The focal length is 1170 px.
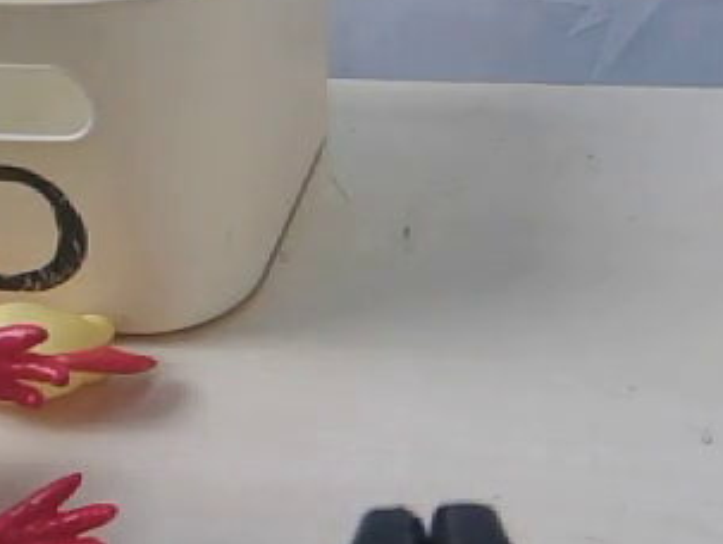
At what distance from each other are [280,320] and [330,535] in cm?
12.7

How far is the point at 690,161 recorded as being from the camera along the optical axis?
0.59m

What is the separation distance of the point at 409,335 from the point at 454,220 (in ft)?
0.31

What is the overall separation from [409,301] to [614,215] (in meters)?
0.12

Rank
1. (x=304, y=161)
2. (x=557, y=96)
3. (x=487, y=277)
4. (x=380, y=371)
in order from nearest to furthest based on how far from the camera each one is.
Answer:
(x=380, y=371), (x=487, y=277), (x=304, y=161), (x=557, y=96)

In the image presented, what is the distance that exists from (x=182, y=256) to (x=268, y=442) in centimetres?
8.5

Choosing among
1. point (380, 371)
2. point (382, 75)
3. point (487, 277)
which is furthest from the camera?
point (382, 75)

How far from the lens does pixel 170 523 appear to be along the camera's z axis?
39.3 cm

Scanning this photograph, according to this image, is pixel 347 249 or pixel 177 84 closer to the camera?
pixel 177 84

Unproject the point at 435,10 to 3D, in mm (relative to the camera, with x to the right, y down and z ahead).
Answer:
(51, -179, 803)

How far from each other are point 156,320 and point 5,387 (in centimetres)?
8.2

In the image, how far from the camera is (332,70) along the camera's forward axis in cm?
84.9

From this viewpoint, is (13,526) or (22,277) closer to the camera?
(13,526)

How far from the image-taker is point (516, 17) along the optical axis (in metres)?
0.79

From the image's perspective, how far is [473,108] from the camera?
66.0 cm

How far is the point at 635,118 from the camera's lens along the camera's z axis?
25.14 inches

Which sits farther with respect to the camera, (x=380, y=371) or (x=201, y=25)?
(x=380, y=371)

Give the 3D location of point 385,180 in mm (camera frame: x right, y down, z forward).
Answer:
(12, -46, 591)

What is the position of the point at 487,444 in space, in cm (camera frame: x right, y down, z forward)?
(4.5, 6.2, 41.7)

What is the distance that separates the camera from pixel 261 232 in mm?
501

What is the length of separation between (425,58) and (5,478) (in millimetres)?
493

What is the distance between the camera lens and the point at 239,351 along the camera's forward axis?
474 mm

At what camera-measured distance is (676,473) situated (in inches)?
15.73
